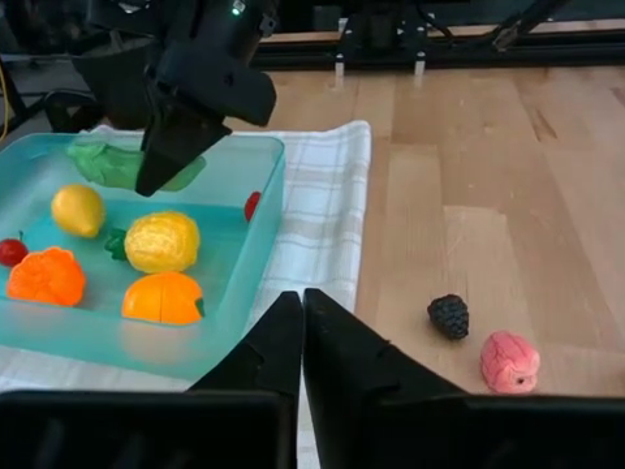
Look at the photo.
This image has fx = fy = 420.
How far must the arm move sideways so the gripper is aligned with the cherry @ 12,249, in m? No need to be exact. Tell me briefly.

Roughly 0.22 meters to the left.

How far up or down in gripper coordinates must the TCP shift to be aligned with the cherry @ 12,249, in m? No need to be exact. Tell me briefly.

Move 0.07 meters down.

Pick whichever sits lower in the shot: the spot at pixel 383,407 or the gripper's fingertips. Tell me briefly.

The spot at pixel 383,407 is lower in the shot.

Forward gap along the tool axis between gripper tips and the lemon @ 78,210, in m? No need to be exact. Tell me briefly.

Roughly 0.24 meters.

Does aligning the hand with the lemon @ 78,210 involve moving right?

no

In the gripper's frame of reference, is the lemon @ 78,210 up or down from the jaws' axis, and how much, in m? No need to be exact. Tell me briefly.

The gripper should go 0.04 meters down.

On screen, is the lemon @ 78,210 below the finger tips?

No.

